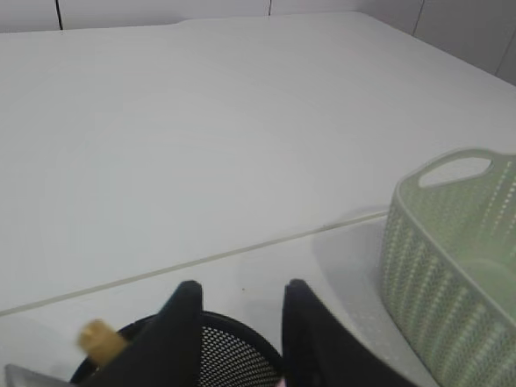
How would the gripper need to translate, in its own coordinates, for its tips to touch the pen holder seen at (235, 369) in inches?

0.1 inches left, 2.2 inches down, 1.5 inches forward.

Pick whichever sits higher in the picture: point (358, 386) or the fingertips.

The fingertips.

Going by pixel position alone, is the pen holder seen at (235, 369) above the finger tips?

No.

